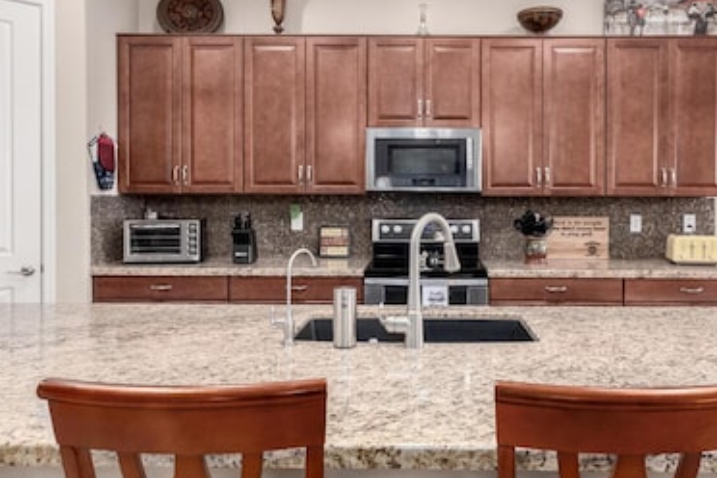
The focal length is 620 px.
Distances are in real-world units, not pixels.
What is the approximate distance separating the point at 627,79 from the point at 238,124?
2345 mm

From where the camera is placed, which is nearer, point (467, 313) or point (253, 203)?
point (467, 313)

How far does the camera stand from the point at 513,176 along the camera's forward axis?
364 cm

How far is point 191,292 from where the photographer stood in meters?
3.62

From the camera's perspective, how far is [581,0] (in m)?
3.83

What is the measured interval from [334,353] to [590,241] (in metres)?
2.82

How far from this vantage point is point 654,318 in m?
1.93

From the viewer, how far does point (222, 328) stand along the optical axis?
1.88 m

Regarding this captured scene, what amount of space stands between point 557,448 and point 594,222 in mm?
3366

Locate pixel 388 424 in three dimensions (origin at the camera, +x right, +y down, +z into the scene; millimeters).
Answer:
(56, 324, 1100)

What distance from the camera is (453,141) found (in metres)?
3.61

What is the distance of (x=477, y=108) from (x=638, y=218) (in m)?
1.31

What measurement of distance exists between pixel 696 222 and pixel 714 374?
2902 millimetres

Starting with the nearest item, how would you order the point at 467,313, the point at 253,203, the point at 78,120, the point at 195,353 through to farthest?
the point at 195,353, the point at 467,313, the point at 78,120, the point at 253,203

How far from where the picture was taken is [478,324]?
2.00m

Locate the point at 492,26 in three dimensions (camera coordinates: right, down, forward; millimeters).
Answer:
(881, -1396, 3915)

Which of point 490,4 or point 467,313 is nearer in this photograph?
point 467,313

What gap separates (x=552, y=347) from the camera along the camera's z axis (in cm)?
160

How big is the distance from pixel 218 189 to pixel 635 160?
98.8 inches

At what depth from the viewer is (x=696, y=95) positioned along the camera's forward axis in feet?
11.3

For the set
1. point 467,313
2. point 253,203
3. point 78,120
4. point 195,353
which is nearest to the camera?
point 195,353

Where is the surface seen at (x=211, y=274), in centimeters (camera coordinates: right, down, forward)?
(-81, 19, 359)

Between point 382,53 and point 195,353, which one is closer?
point 195,353
